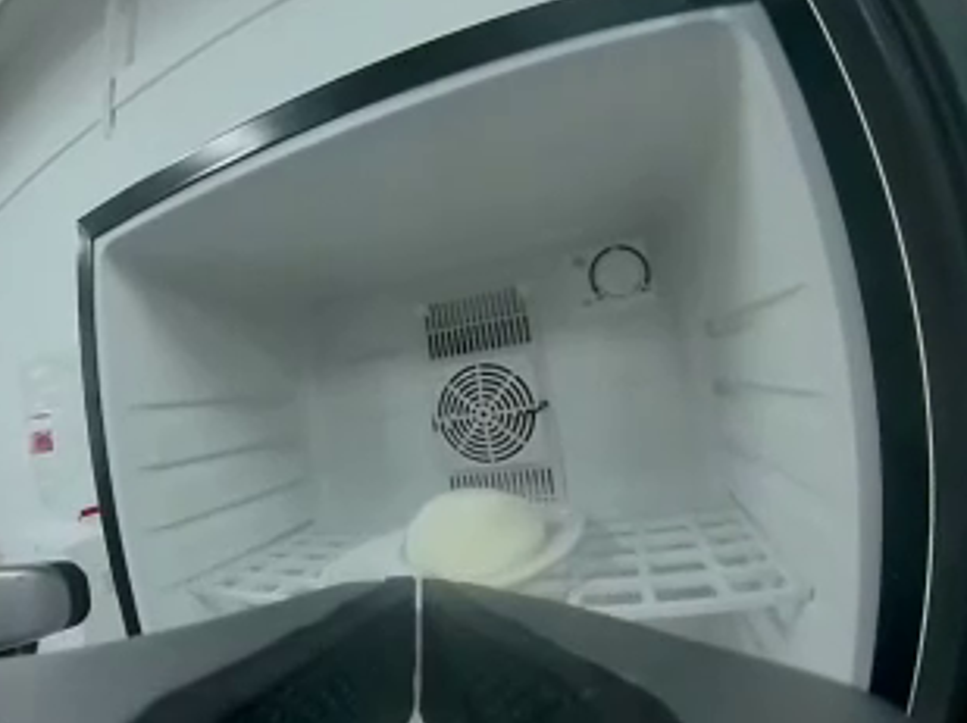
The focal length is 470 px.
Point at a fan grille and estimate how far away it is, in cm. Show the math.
Position in the image: (486, 411)
Edges: (452, 446), (521, 378)
Apparent size = sqrt((521 - 452)^2 + (446 - 378)^2) = 97 px
Real size ≈ 7.9 cm
Distance = focal length * real size / apparent size = 470 * 7.9 / 97 = 38.3 cm
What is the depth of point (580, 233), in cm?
34.5
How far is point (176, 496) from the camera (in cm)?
29.1
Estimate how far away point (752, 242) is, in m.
0.188
